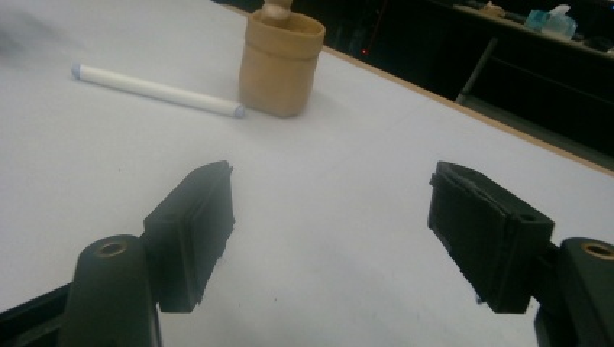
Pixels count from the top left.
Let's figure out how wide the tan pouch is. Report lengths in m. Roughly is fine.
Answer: 0.06 m.
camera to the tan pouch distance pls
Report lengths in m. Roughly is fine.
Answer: 0.25 m.
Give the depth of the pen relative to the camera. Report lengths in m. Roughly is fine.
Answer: 0.26 m.
